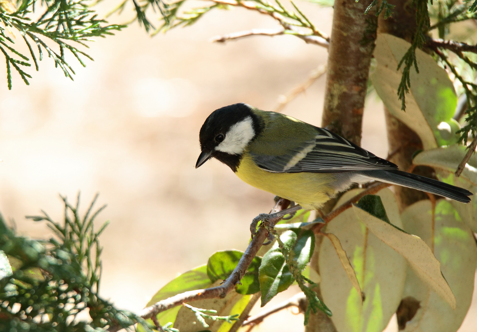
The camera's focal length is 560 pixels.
the great tit long side	15.7 centimetres.
the great tit width across	4.3 centimetres.
sensor-to-great tit distance	32.0 centimetres.
point-to-point distance the green leaf at <421, 93>–the great tit at <298, 156>	7.8 centimetres.
width (the green leaf at <421, 93>)	3.4 centimetres.
